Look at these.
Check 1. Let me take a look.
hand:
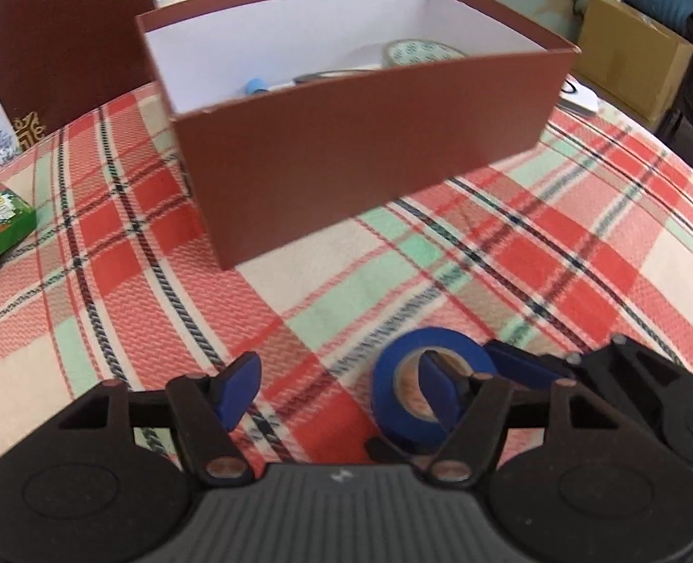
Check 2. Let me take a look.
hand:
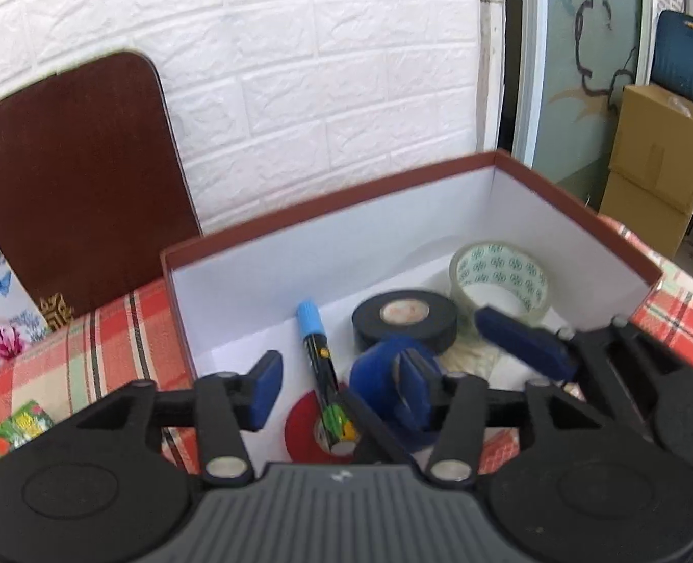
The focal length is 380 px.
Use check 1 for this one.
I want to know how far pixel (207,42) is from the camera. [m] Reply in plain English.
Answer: Along the camera's viewing axis, pixel (207,42) is 0.248 m out.
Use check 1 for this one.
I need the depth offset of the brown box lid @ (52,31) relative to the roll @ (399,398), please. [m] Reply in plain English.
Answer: Behind the roll @ (399,398), at a greater camera distance, sits the brown box lid @ (52,31), by 0.084 m.
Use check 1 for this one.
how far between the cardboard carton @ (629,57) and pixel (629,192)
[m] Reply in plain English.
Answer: The vector from the cardboard carton @ (629,57) to pixel (629,192) has a length of 0.922 m.
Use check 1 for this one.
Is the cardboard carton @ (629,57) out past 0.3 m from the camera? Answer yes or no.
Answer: yes
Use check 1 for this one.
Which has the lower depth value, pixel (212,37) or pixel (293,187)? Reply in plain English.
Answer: Between pixel (293,187) and pixel (212,37), the nearer to the camera turns out to be pixel (293,187).
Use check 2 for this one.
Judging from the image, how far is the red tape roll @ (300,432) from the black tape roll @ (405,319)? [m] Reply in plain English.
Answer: As the crow flies, the red tape roll @ (300,432) to the black tape roll @ (405,319) is 0.107 m.
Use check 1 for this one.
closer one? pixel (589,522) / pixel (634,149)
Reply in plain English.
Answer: Out of pixel (589,522) and pixel (634,149), closest to the camera is pixel (589,522).
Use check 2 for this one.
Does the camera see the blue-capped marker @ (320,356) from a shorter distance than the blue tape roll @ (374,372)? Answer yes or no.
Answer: no
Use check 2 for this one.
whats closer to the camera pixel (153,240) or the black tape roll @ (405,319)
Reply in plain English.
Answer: Comparing pixel (153,240) and the black tape roll @ (405,319), the smaller distance from the camera belongs to the black tape roll @ (405,319).
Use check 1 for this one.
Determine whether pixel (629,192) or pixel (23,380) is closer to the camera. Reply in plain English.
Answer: Weighing pixel (629,192) against pixel (23,380) for camera distance, the nearer is pixel (23,380).
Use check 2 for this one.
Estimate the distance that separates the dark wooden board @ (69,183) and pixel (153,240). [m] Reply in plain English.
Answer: The dark wooden board @ (69,183) and pixel (153,240) sit about 0.110 m from each other.
